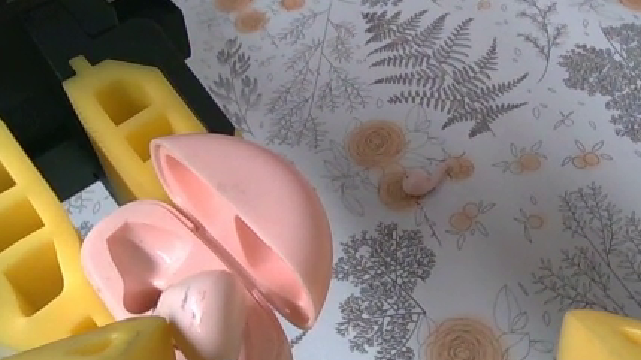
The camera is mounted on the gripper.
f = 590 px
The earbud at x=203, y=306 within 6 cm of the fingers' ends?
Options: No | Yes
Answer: Yes
